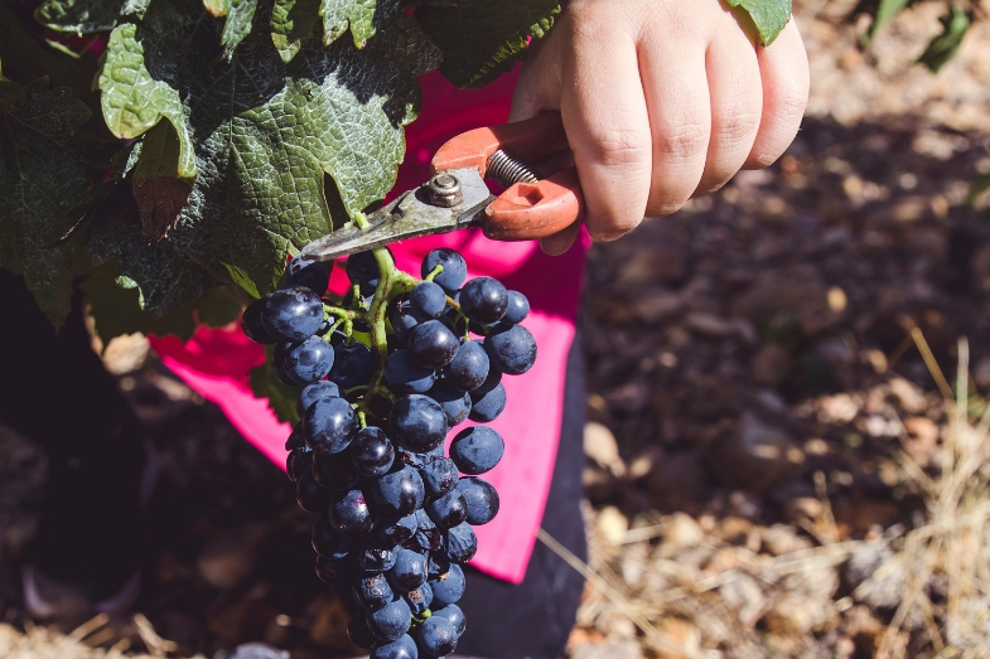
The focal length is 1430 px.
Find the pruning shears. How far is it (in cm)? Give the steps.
Location: (474, 195)
Edge pixels: (298, 256), (570, 160)
Size in the image = √((570 − 298)² + (256 − 160)²) = 288 px
Actual size ≈ 9.6 cm
Distance from the camera = focal length × actual size ÷ size in the image = 1430 × 9.6 ÷ 288 = 47.7 cm
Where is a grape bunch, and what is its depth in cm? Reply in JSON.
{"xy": [396, 437], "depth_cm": 42.9}
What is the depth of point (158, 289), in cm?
47.8
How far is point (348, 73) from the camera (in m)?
0.459
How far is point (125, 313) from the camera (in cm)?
57.5
